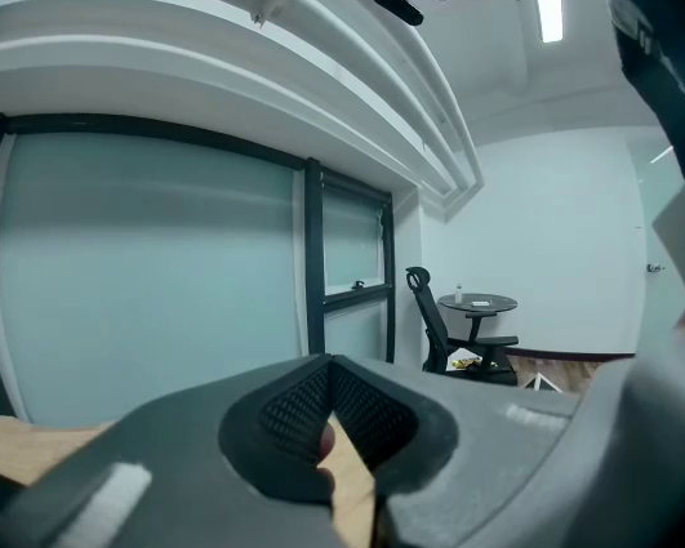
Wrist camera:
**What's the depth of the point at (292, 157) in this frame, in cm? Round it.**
94 cm

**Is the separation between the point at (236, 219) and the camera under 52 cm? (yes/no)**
no

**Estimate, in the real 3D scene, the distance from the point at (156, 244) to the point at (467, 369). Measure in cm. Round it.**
171 cm

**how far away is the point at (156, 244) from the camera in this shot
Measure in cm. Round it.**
57 cm

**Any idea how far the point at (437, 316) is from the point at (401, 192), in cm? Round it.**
105 cm

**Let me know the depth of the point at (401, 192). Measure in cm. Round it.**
157 cm

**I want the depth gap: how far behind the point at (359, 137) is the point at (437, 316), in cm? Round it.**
37 cm

